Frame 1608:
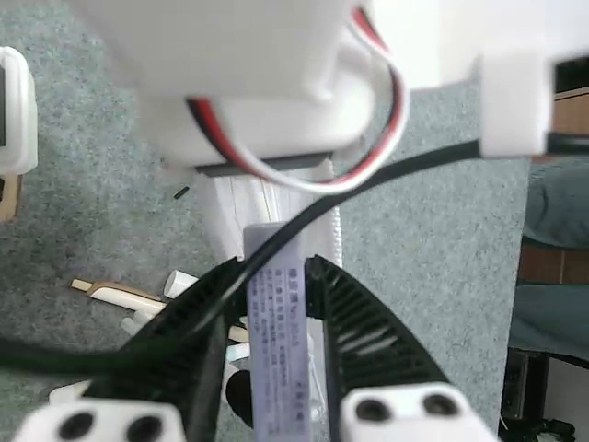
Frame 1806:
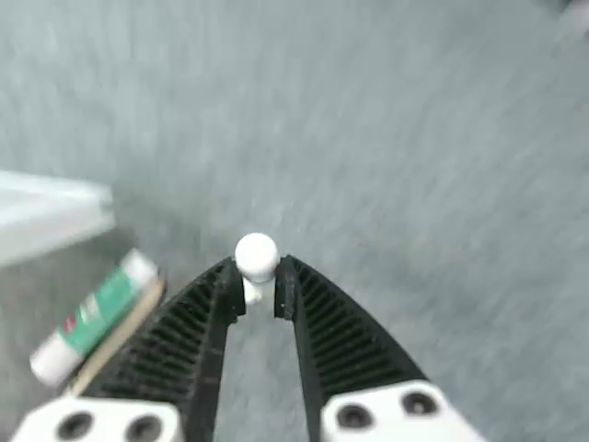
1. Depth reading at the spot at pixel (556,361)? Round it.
That's 28 centimetres.
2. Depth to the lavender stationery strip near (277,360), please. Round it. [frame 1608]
Roughly 13 centimetres from the viewpoint.
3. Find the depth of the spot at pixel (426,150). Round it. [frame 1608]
It's roughly 42 centimetres from the lens.
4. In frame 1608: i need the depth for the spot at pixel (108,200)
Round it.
29 centimetres.
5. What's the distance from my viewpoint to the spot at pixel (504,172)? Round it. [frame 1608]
Close to 47 centimetres.
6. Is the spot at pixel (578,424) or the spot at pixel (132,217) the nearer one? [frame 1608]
The spot at pixel (132,217) is the nearer one.
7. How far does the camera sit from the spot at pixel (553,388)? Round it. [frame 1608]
The spot at pixel (553,388) sits about 131 centimetres away.
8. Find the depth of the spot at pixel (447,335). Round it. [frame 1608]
The camera is 45 centimetres from the spot at pixel (447,335).
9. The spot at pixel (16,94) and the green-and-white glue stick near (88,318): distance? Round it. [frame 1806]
About 14 centimetres, straight-line.
